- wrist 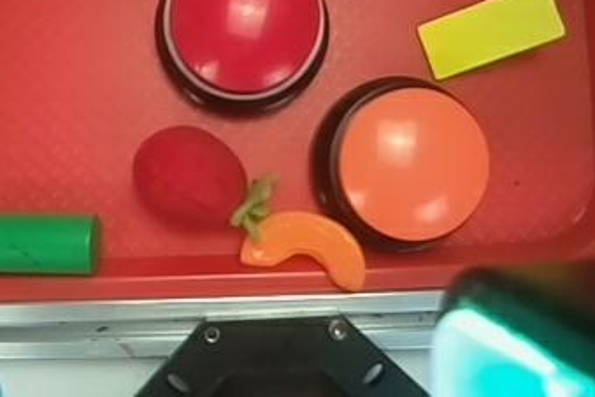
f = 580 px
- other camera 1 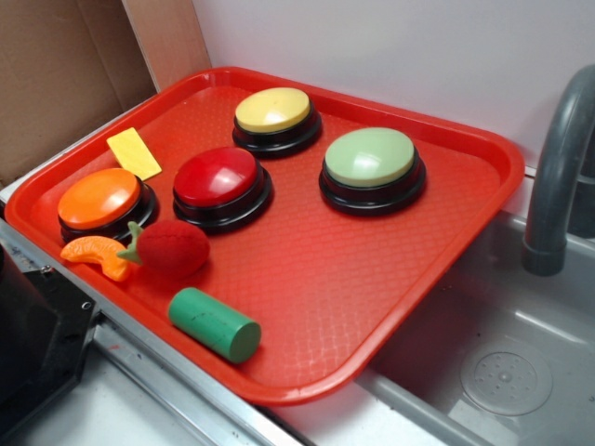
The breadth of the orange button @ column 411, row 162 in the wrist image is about 0.07 m.
